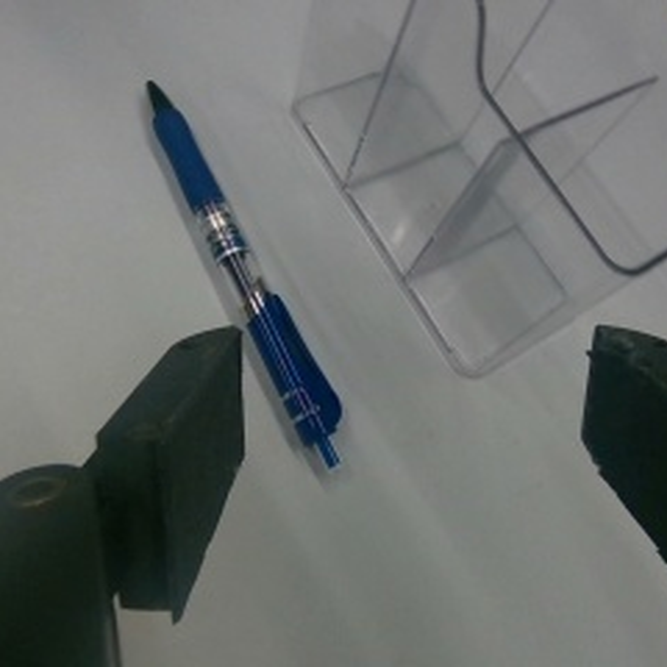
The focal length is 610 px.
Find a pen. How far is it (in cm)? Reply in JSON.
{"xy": [245, 279], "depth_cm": 19.1}
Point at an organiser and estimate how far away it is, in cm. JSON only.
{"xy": [548, 179], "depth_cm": 13.2}
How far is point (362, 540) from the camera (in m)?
0.18
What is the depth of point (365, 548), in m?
0.18
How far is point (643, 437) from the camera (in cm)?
8.5
